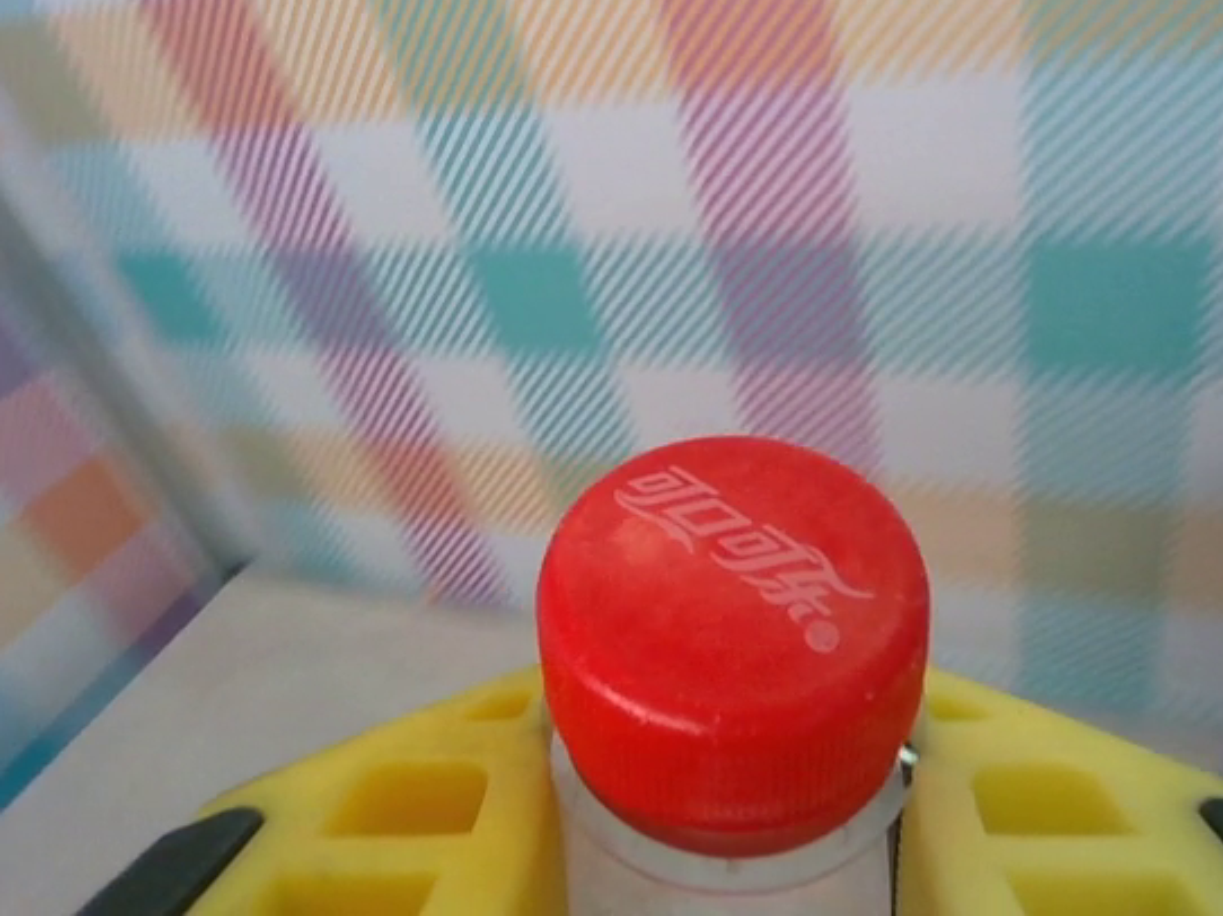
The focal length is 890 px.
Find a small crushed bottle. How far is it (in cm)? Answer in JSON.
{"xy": [734, 587], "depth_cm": 6.6}
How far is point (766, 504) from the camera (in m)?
0.073
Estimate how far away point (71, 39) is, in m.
0.586
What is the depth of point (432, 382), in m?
0.666
